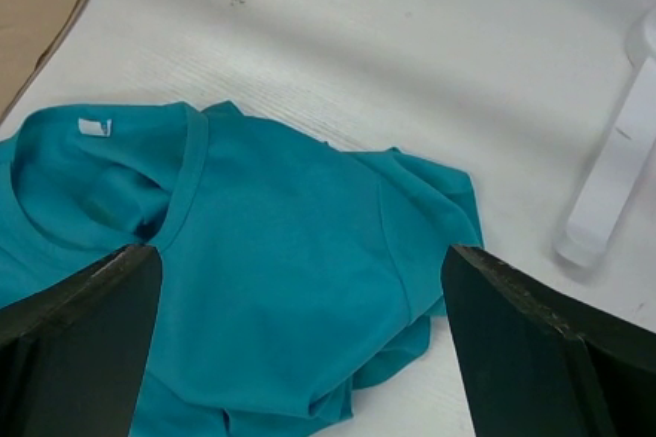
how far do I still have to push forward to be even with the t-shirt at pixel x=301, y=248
0.122 meters

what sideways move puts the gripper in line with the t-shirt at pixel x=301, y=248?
right by 0.001 meters

